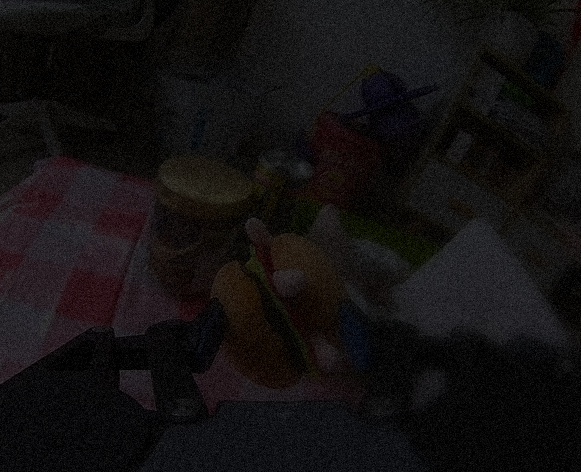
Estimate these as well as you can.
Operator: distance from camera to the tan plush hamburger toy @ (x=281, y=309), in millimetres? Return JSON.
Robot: {"estimate_mm": 136}
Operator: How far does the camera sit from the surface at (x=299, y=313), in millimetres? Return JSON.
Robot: {"estimate_mm": 144}
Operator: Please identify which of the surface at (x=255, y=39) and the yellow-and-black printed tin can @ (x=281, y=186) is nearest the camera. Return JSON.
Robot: {"estimate": "yellow-and-black printed tin can @ (x=281, y=186)"}
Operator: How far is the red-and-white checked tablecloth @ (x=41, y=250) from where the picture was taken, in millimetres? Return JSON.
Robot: {"estimate_mm": 268}
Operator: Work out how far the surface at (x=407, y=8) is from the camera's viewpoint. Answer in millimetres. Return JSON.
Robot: {"estimate_mm": 992}
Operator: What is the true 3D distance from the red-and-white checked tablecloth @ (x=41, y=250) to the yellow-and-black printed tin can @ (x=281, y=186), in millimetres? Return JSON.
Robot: {"estimate_mm": 246}
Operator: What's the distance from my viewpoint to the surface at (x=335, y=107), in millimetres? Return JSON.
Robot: {"estimate_mm": 1211}
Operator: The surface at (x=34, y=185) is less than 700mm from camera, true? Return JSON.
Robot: {"estimate": true}
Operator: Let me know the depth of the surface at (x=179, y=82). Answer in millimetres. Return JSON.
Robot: {"estimate_mm": 927}
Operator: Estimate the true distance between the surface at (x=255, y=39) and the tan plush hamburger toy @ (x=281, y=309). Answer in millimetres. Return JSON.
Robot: {"estimate_mm": 1349}
